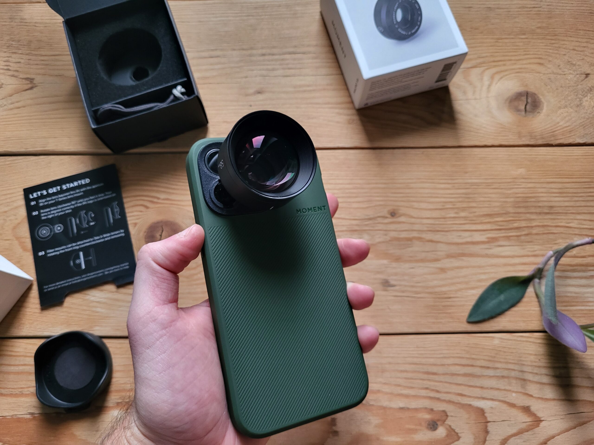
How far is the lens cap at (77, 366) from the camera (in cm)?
31.4
